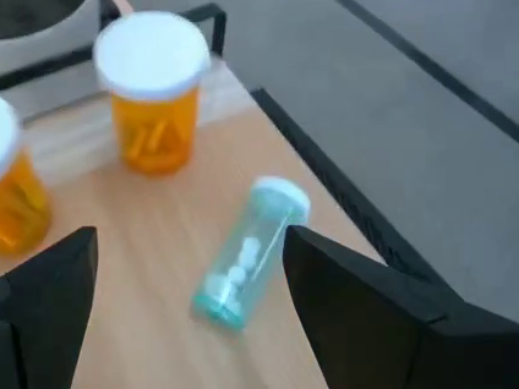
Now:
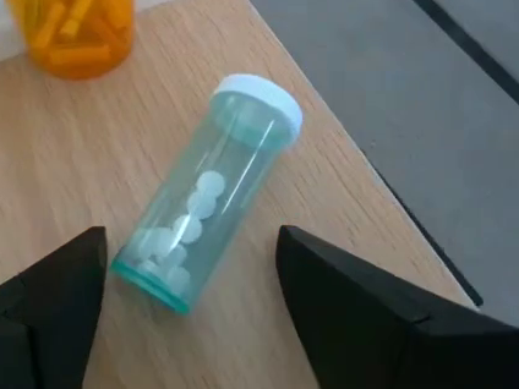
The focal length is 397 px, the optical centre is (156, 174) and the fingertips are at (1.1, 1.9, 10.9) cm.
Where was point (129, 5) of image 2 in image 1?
[190, 129]
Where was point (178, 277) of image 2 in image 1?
[233, 306]
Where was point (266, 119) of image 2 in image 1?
[286, 204]
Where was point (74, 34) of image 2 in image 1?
[155, 148]
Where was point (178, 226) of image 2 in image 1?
[231, 274]
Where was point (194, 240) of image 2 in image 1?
[243, 283]
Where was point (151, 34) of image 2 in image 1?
[204, 143]
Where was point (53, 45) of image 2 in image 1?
[141, 155]
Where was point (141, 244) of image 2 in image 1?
[208, 285]
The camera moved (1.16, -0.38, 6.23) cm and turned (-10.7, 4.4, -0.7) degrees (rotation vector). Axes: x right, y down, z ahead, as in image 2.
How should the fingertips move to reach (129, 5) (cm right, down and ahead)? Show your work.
In image 1: (190, 129)
Lens distortion: small
With the camera's turn undone = (190, 129) rotated by (10.7, -4.4, 0.7) degrees = (161, 52)
Disparity in y = 52 - 5 = 47 px
Pixels from centre = 52 - 174 = -122 px
Depth = (focal length * move down - pixels from centre * move ahead) / disparity = (397 * (-0.38) - (-122) * 6.23) / 47 = (-150.86 - (-760.06)) / 47 = 609.2 / 47 = 13.0 cm
Right of the camera = (x - centre x) * depth / focal length = (129 - 156) * 13.0 / 397 = -0.9 cm
Down from the camera = (y - centre y) * depth / focal length = (5 - 174) * 13.0 / 397 = -5.5 cm
From the fingertips = (right, down, depth) - fingertips = (-0.9, -5.5, 13.0) - (1.1, 1.9, 10.9) = (-2.0, -7.4, 2.1) cm
Between the fingers? no
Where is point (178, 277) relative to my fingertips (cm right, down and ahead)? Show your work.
In image 1: (233, 306)
Lens distortion: small
With the camera's turn undone = (233, 306) rotated by (10.7, -4.4, 0.7) degrees = (198, 227)
Disparity in y = 227 - 277 = -50 px
Pixels from centre = 227 - 174 = 53 px
Depth = (focal length * move down - pixels from centre * move ahead) / disparity = (397 * (-0.38) - 53 * 6.23) / (-50) = (-150.86 - 330.19) / (-50) = -481.05 / (-50) = 9.6 cm
Right of the camera = (x - centre x) * depth / focal length = (178 - 156) * 9.6 / 397 = 0.5 cm
Down from the camera = (y - centre y) * depth / focal length = (277 - 174) * 9.6 / 397 = 2.5 cm
From the fingertips = (right, down, depth) - fingertips = (0.5, 2.5, 9.6) - (1.1, 1.9, 10.9) = (-0.6, 0.6, -1.3) cm
Between the fingers? yes
